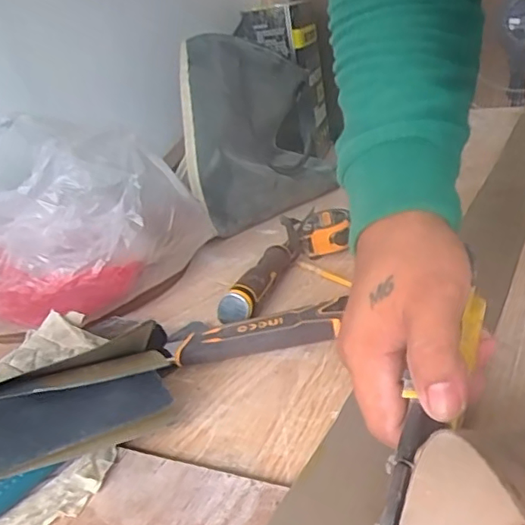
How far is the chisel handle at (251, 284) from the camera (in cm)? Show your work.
Edge pixels: (286, 245), (221, 324)
Real span ≈ 9.7 cm
Span in the image = sqrt((286 - 221)^2 + (324 - 245)^2) = 102 px
Focal length ≈ 570 px
Distance from the camera = focal length * real span / span in the image = 570 * 9.7 / 102 = 54.2 cm
